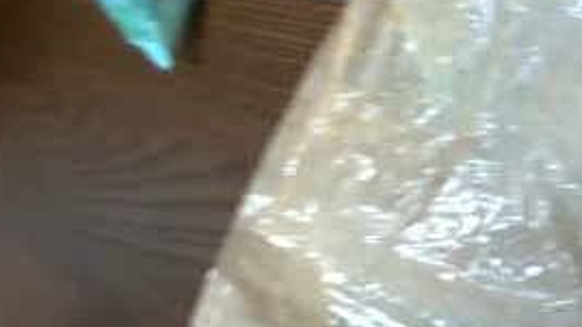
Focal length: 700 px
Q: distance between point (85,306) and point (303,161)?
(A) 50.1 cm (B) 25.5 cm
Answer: (B) 25.5 cm
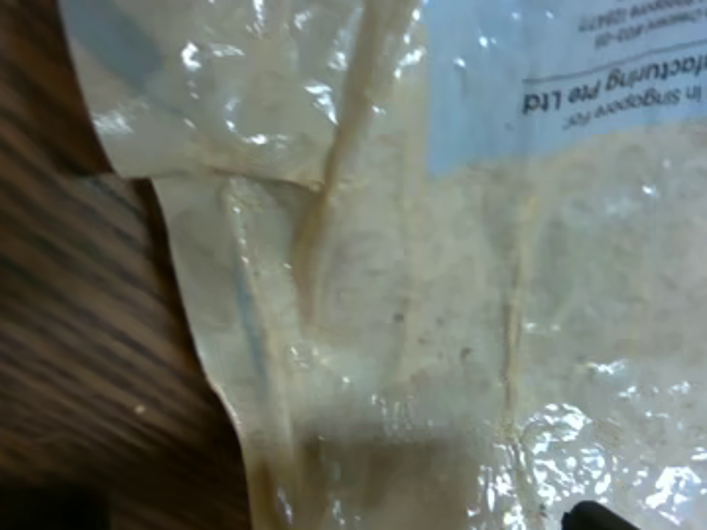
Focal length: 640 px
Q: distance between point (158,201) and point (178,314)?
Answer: 1.7 cm.
